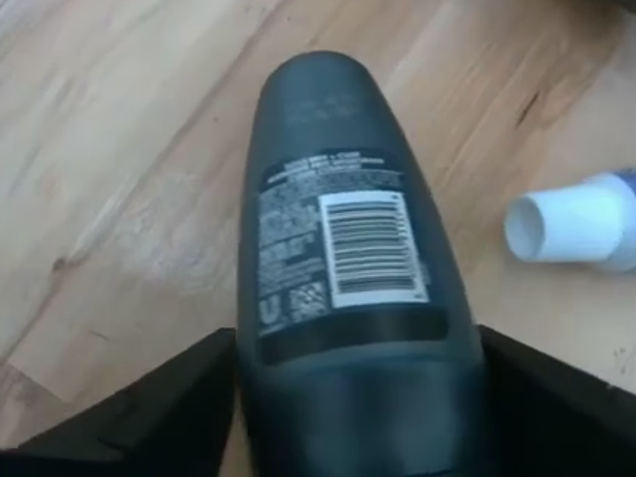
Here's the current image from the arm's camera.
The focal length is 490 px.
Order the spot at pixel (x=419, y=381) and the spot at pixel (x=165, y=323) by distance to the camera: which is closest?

The spot at pixel (x=419, y=381) is closer.

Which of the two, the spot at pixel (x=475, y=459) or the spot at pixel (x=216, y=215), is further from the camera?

Farther: the spot at pixel (x=216, y=215)

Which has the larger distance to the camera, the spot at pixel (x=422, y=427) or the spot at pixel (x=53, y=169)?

Looks like the spot at pixel (x=53, y=169).

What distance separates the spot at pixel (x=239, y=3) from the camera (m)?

The spot at pixel (x=239, y=3) sits about 0.122 m away.

